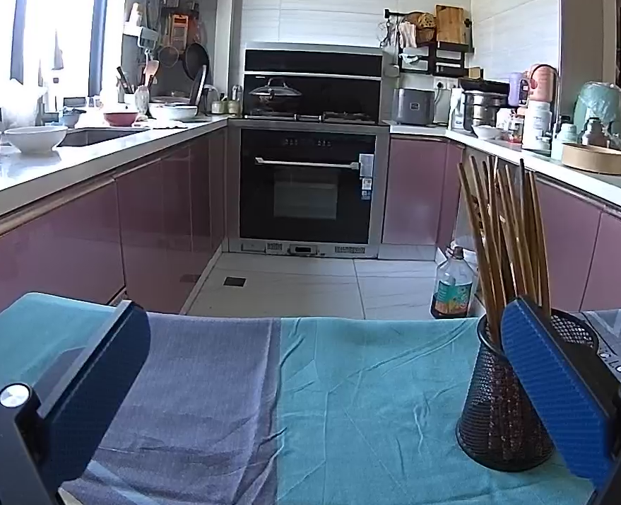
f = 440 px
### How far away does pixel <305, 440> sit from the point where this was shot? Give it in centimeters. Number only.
31

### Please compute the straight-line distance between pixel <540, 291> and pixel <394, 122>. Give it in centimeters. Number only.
233

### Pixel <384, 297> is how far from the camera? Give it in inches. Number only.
84

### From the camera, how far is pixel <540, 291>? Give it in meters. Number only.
0.31

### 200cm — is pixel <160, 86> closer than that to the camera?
no

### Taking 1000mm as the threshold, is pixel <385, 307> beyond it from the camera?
yes

